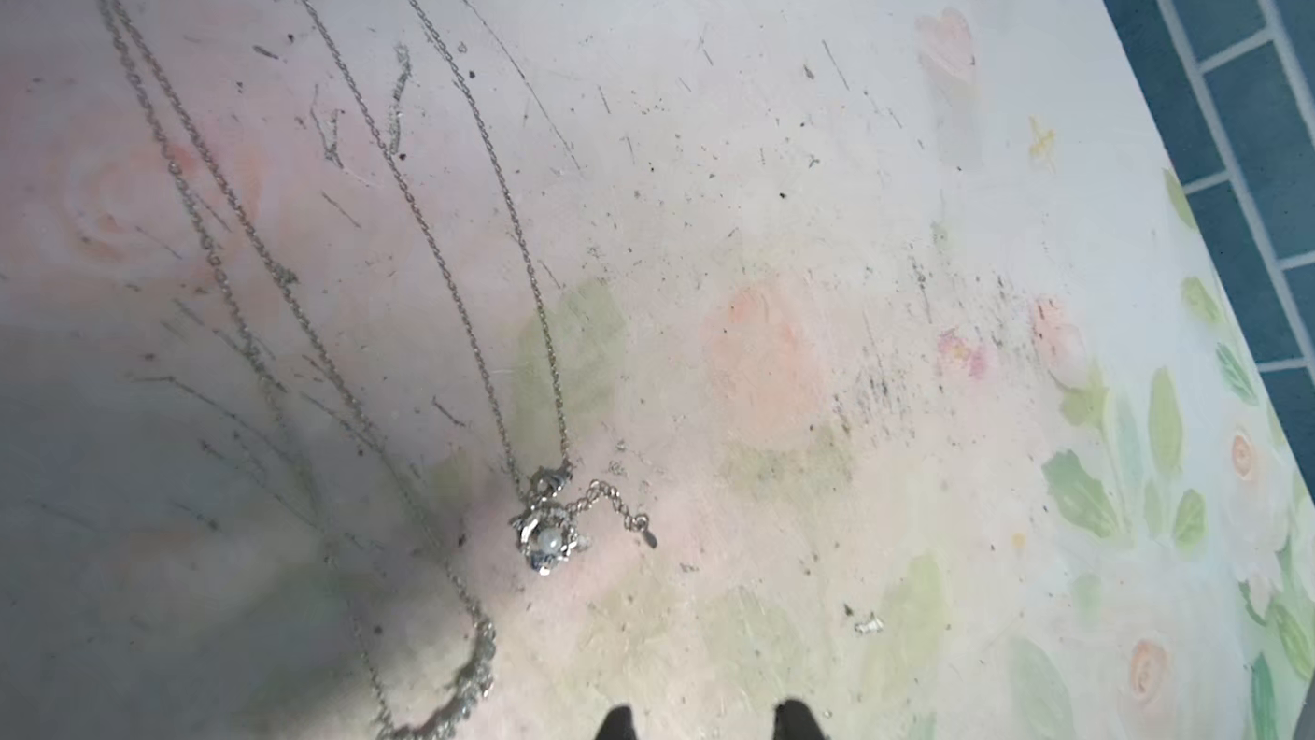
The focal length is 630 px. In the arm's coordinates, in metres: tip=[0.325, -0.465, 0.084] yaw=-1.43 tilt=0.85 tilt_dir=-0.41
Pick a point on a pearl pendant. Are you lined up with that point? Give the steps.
Pearl pendant: at (544, 533)
Where the gripper would land if it went straight down: (565, 638)
Offset right in the picture ~ -0.007 m
Offset up in the picture ~ 0.023 m
Picture right, in the arm's axes = (cos(yaw), sin(yaw)) = (cos(-1.43), sin(-1.43)) = (0.140, -0.990)
Picture up, in the arm's axes = (-sin(yaw), cos(yaw)) = (0.990, 0.140)
Move = offset right * picture right + offset up * picture up = -0.007 * (0.140, -0.990) + 0.023 * (0.990, 0.140) = (0.022, 0.010) m
Goal = tip + move = (0.325, -0.465) + (0.022, 0.010) = (0.347, -0.455) m
Length of the move = sqrt(0.022**2 + 0.010**2) = 0.024 m
Lined up (within 0.02 m)? 0.024 >= 0.02, so no
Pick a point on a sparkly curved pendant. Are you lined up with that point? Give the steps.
Sparkly curved pendant: at (442, 710)
Where the gripper would land if it went straight down: (565, 638)
Offset right in the picture ~ -0.026 m
Offset up in the picture ~ -0.011 m
Picture right, in the arm's axes = (cos(yaw), sin(yaw)) = (cos(-1.43), sin(-1.43)) = (0.140, -0.990)
Picture up, in the arm's axes = (-sin(yaw), cos(yaw)) = (0.990, 0.140)
Move = offset right * picture right + offset up * picture up = -0.026 * (0.140, -0.990) + (-0.011) * (0.990, 0.140) = (-0.015, 0.024) m
Goal = tip + move = (0.325, -0.465) + (-0.015, 0.024) = (0.310, -0.441) m
Length of the move = sqrt((-0.015)**2 + 0.024**2) = 0.028 m
Lined up (within 0.02 m)? 0.028 >= 0.02, so no
